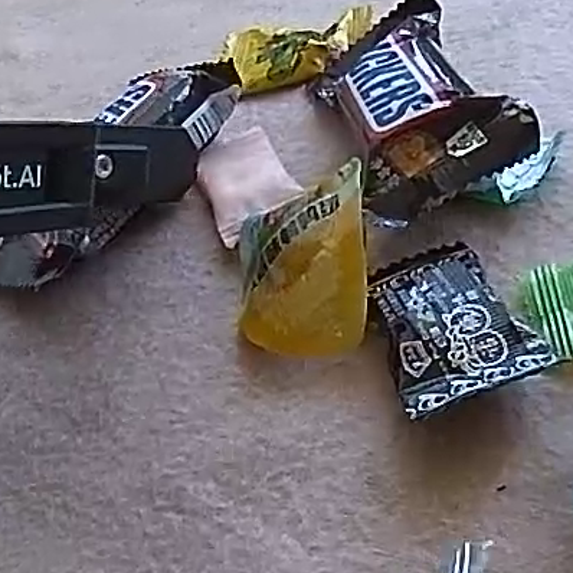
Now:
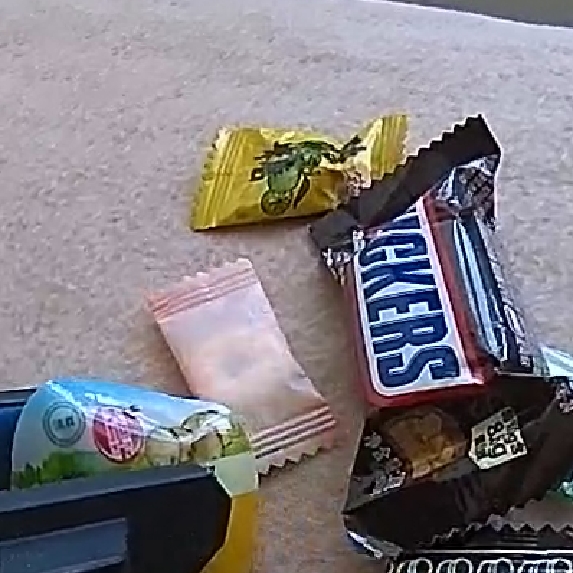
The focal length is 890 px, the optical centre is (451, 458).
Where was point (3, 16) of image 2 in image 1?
out of view
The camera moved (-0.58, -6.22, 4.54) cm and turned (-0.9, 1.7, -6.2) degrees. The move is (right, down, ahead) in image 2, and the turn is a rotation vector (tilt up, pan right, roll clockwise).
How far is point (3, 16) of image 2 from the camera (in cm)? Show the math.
Match in image 1: out of view, so can't triangulate
Depth ≈ 24.9 cm
